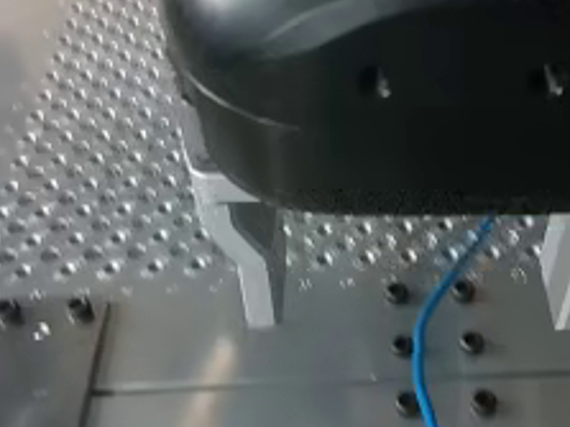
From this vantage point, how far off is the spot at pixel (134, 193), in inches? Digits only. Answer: 16.2
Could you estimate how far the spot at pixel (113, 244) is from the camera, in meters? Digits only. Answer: 0.385
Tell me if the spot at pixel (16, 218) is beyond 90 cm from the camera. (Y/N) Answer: N
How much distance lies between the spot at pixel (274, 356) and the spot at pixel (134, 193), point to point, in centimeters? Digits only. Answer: 13.0
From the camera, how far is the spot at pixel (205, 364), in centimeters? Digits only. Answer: 32.9
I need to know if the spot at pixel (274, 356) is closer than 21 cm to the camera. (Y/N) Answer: N
